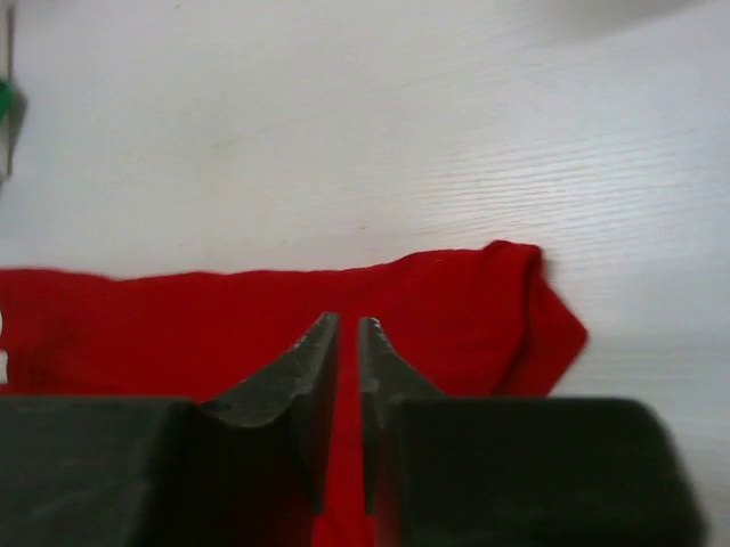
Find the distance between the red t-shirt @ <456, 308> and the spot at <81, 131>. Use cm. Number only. 48.1
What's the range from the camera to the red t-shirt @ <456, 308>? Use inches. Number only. 9.7
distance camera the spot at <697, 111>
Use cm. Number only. 19.8
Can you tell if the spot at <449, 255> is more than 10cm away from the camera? Yep.
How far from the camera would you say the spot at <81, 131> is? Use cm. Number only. 49.5
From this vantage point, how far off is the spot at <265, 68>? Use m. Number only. 0.348
